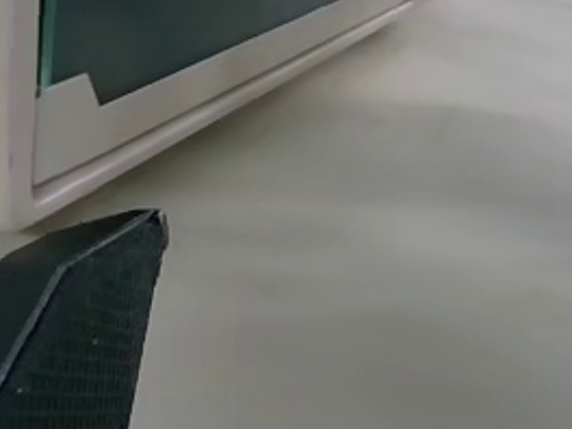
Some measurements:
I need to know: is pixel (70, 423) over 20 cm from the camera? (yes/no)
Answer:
No.
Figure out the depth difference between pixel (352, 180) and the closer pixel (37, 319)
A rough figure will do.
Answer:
27 cm.
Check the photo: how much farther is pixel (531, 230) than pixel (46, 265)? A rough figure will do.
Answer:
25 cm.
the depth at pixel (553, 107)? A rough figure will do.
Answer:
42 cm.
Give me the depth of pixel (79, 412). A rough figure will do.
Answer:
8 cm.
